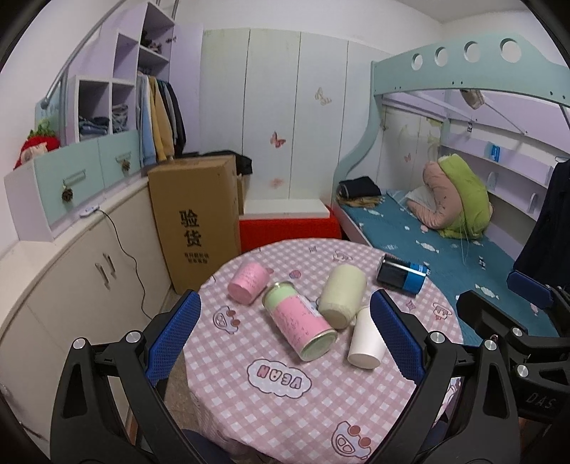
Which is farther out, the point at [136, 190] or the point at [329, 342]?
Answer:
The point at [136, 190]
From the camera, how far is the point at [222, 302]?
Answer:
41 centimetres
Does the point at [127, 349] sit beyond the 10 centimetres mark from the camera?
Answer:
No
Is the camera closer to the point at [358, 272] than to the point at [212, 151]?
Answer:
Yes
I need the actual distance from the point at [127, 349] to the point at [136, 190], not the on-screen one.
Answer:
108 centimetres
